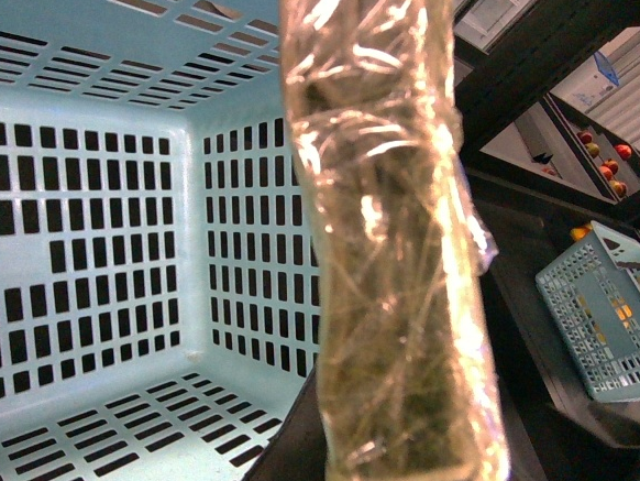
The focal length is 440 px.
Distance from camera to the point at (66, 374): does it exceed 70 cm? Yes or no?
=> no
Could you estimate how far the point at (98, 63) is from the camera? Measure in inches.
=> approx. 8.8 in
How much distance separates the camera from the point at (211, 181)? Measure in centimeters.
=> approx. 32.7 cm
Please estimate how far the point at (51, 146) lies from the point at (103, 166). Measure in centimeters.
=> approx. 3.3 cm
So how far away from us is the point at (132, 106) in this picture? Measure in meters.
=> approx. 0.296 m
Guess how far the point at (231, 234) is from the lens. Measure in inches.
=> approx. 12.6 in
